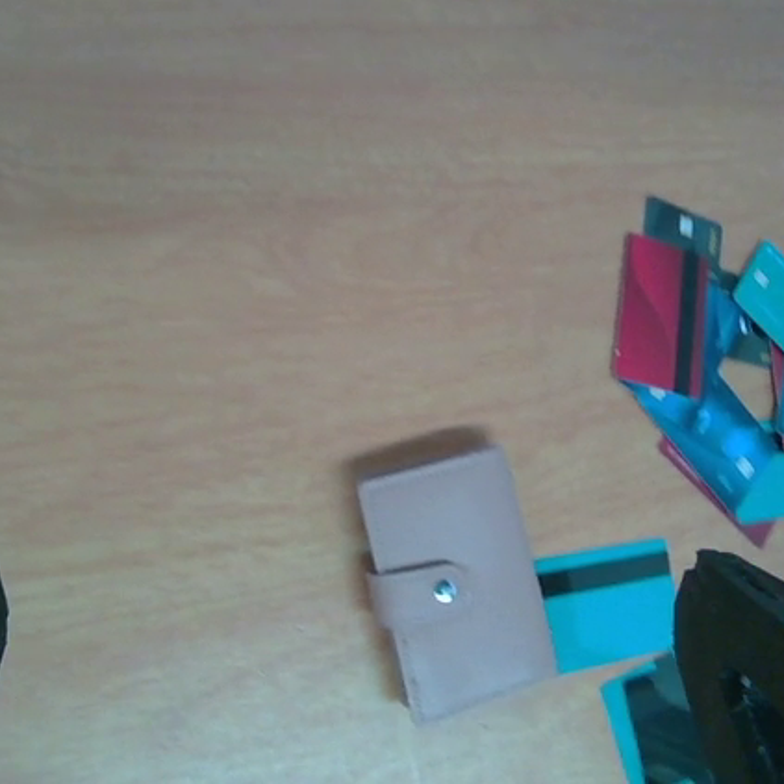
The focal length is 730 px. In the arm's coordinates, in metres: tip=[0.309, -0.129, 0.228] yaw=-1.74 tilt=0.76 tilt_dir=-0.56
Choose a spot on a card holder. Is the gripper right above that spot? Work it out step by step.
Card holder: at (455, 588)
Where the gripper would land: (159, 534)
Error right in the image ≈ 0.126 m
Error up in the image ≈ -0.022 m
Image right, in the arm's axes = (cos(yaw), sin(yaw)) = (cos(-1.74), sin(-1.74)) = (-0.168, -0.986)
Image up, in the arm's axes = (-sin(yaw), cos(yaw)) = (0.986, -0.168)
Move = error right × image right + error up × image up = 0.126 × (-0.168, -0.986) + (-0.022) × (0.986, -0.168) = (-0.043, -0.121) m
New position = tip + move = (0.309, -0.129) + (-0.043, -0.121) = (0.266, -0.250) m
Length of the move = √((-0.043)² + (-0.121)²) = 0.128 m
Lined up (within 0.02 m)? 0.128 ≥ 0.02, so no
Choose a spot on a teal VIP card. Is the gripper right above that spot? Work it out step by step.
Teal VIP card: at (783, 303)
Where the gripper would land: (159, 534)
Error right in the image ≈ 0.357 m
Error up in the image ≈ 0.134 m
Image right, in the arm's axes = (cos(yaw), sin(yaw)) = (cos(-1.74), sin(-1.74)) = (-0.168, -0.986)
Image up, in the arm's axes = (-sin(yaw), cos(yaw)) = (0.986, -0.168)
Move = error right × image right + error up × image up = 0.357 × (-0.168, -0.986) + 0.134 × (0.986, -0.168) = (0.072, -0.375) m
New position = tip + move = (0.309, -0.129) + (0.072, -0.375) = (0.381, -0.504) m
Length of the move = √(0.072² + (-0.375)²) = 0.382 m
Lined up (within 0.02 m)? 0.382 ≥ 0.02, so no
